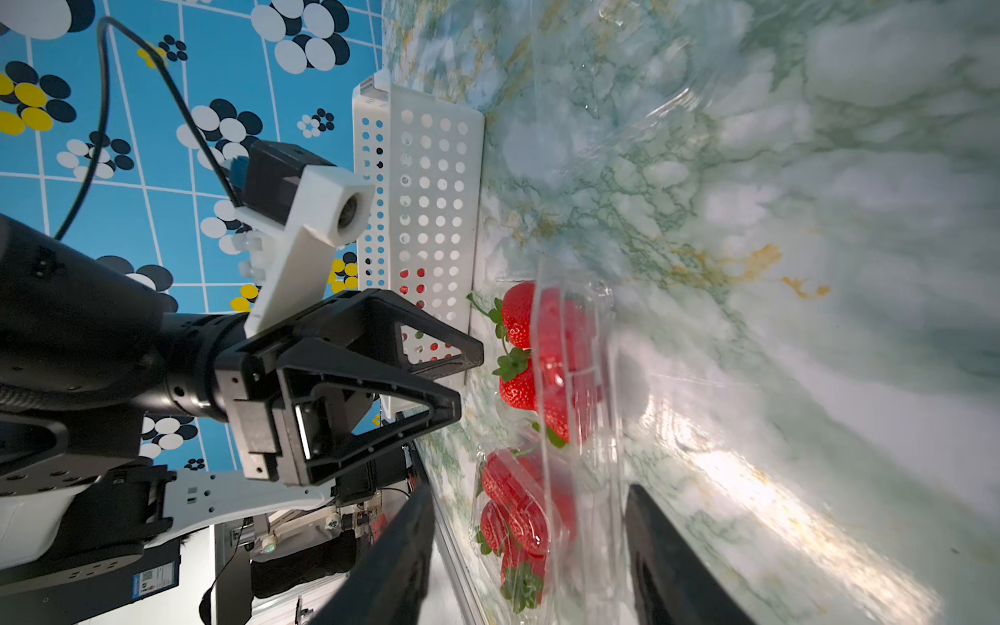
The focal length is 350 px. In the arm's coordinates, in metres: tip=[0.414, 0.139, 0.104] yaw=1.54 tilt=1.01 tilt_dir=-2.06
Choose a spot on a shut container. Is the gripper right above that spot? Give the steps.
Shut container: at (520, 530)
Spot straight below the gripper: (703, 425)
Error right in the image ≈ -0.100 m
Error up in the image ≈ -0.094 m
Image right, in the arm's axes = (cos(yaw), sin(yaw)) = (cos(1.54), sin(1.54)) = (0.031, 1.000)
Image up, in the arm's axes = (-sin(yaw), cos(yaw)) = (-1.000, 0.031)
Move = error right · image right + error up · image up = -0.100 · (0.031, 1.000) + (-0.094) · (-1.000, 0.031) = (0.091, -0.103) m
New position = tip + move = (0.414, 0.139) + (0.091, -0.103) = (0.505, 0.036) m
Length of the move = √(0.091² + (-0.103)²) = 0.137 m
Lined up (within 0.02 m)? 0.137 ≥ 0.02, so no
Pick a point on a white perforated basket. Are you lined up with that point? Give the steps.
White perforated basket: at (428, 206)
Spot straight below the gripper: (703, 425)
Error right in the image ≈ -0.210 m
Error up in the image ≈ 0.112 m
Image right, in the arm's axes = (cos(yaw), sin(yaw)) = (cos(1.54), sin(1.54)) = (0.031, 1.000)
Image up, in the arm's axes = (-sin(yaw), cos(yaw)) = (-1.000, 0.031)
Move = error right · image right + error up · image up = -0.210 · (0.031, 1.000) + 0.112 · (-1.000, 0.031) = (-0.119, -0.207) m
New position = tip + move = (0.414, 0.139) + (-0.119, -0.207) = (0.295, -0.068) m
Length of the move = √((-0.119)² + (-0.207)²) = 0.239 m
Lined up (within 0.02 m)? 0.239 ≥ 0.02, so no
